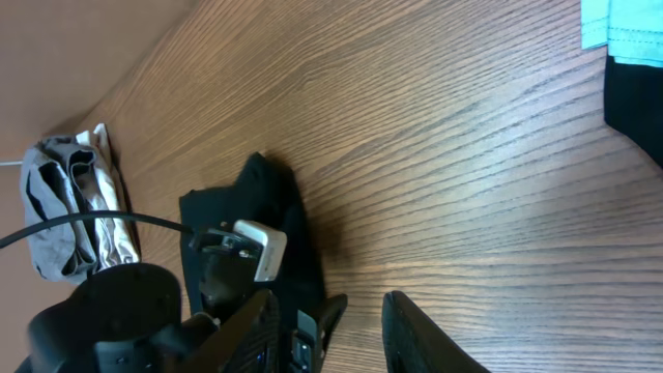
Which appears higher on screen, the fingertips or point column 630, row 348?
the fingertips
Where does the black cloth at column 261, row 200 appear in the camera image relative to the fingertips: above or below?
above
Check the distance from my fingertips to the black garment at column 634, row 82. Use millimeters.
233
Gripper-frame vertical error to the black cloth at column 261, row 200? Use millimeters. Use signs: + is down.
96
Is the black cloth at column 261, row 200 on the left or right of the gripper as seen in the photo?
left
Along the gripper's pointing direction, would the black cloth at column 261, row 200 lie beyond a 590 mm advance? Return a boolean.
false
